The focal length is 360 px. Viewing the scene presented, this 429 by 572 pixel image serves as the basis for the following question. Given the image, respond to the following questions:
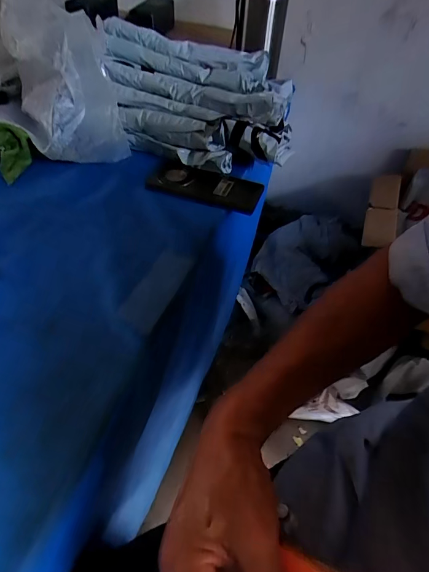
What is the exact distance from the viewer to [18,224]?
1.496 ft

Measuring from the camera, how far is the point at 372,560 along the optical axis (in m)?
0.276

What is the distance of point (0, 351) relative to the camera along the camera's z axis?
32.9cm

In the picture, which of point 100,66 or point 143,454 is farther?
point 100,66

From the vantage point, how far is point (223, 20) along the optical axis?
2.405ft

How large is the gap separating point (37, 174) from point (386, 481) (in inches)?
22.62

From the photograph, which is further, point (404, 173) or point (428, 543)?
point (404, 173)

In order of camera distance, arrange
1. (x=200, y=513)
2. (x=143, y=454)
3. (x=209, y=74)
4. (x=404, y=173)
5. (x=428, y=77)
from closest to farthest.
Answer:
1. (x=200, y=513)
2. (x=143, y=454)
3. (x=209, y=74)
4. (x=428, y=77)
5. (x=404, y=173)

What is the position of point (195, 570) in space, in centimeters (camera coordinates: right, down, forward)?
(-1.1, 16.3, 20.4)

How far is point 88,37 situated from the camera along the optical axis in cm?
48.6

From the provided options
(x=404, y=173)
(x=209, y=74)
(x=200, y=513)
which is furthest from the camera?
(x=404, y=173)

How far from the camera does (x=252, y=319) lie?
1.027m

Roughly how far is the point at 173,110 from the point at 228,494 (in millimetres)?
512

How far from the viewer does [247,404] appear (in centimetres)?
26.0

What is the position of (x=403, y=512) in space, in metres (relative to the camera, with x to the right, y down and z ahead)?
(0.150, 0.179, 0.283)

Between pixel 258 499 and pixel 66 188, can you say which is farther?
pixel 66 188

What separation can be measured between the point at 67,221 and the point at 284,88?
38.7cm

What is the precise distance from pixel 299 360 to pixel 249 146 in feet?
1.149

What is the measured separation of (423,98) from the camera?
2.459 feet

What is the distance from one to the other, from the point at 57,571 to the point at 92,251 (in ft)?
0.984

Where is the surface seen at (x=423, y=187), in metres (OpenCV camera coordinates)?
(0.470, -0.222, 0.803)

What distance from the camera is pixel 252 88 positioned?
1.848 ft

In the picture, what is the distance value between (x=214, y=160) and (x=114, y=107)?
160mm
